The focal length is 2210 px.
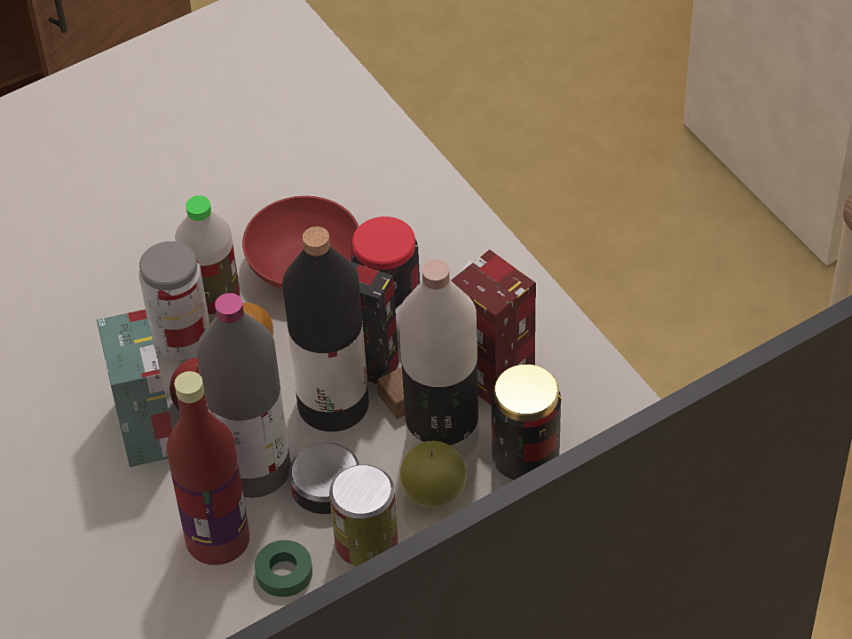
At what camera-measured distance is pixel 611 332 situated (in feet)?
12.599

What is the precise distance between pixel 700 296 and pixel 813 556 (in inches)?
55.97

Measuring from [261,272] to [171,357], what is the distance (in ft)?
0.551

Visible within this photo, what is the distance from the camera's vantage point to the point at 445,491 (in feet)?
8.418

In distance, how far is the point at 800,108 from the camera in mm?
3753

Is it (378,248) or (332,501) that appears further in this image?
(378,248)

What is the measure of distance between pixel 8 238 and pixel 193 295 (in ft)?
1.165

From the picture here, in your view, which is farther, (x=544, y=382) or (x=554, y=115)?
(x=554, y=115)

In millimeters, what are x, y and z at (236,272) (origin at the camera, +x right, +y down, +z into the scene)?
(-238, -59, 2778)

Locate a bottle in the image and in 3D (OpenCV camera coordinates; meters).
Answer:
(326, 335), at (-0.115, 0.019, 2.542)

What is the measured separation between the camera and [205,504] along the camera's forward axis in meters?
2.474

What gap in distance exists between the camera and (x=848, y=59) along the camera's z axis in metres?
3.552

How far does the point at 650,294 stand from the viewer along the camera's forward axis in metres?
3.891

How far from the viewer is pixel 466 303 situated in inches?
97.67

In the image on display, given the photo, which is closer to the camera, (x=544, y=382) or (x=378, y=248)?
(x=544, y=382)

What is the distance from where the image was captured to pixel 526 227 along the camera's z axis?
157.40 inches

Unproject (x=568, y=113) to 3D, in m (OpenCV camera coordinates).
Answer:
(0.269, -0.390, 4.176)

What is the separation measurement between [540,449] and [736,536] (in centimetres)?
31.5
